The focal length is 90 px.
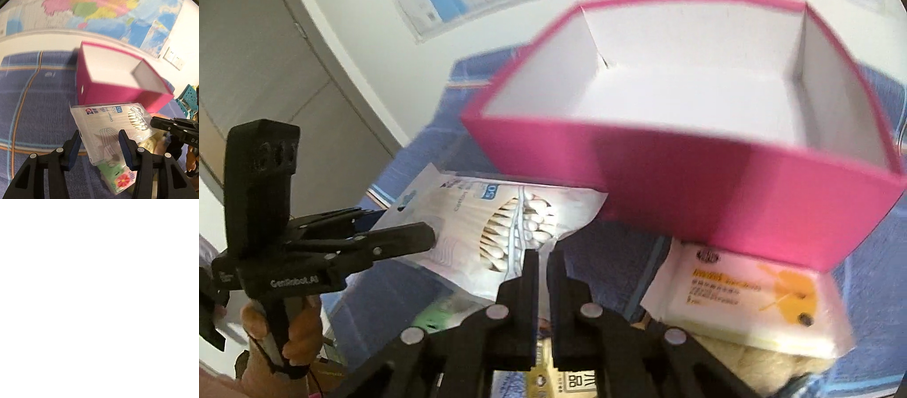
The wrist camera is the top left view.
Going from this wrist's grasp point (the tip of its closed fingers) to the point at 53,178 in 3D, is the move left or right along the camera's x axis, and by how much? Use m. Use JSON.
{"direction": "left", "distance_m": 0.032}

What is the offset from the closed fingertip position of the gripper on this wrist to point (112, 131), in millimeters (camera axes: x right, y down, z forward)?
(17, 2, 0)

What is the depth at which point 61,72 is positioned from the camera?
30.7cm

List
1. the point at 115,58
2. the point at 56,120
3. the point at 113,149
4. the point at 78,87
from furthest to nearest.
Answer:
the point at 115,58
the point at 78,87
the point at 56,120
the point at 113,149

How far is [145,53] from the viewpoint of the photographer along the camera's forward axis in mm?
388

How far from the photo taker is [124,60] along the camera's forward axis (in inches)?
14.92

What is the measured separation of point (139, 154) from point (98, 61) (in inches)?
14.34

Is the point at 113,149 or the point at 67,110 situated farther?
the point at 67,110

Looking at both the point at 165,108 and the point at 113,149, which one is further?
the point at 165,108

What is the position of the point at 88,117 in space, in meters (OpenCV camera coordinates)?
(-0.016, 0.025, 0.133)

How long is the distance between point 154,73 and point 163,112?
0.176 m

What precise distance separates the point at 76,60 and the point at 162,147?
0.412 meters

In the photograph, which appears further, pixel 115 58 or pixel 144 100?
pixel 115 58

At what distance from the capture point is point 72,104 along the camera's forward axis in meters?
0.231

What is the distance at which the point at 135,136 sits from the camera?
5.48 inches

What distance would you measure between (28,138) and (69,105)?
0.127 m

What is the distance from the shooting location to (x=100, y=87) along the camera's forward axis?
0.172m

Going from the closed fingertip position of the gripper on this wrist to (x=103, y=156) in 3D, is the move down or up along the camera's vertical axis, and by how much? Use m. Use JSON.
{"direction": "down", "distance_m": 0.027}

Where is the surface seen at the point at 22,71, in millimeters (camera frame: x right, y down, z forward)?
(-283, -110, 253)

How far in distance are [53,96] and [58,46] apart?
21.4 cm

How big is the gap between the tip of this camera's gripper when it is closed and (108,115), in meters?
0.028

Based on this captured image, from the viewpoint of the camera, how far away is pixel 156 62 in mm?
435

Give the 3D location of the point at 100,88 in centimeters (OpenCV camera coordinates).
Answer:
(0.2, -2.1, 17.3)

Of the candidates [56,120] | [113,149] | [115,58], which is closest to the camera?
[113,149]

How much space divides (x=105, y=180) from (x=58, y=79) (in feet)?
0.962

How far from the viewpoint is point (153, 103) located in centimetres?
26.3

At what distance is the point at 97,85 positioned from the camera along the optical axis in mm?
166
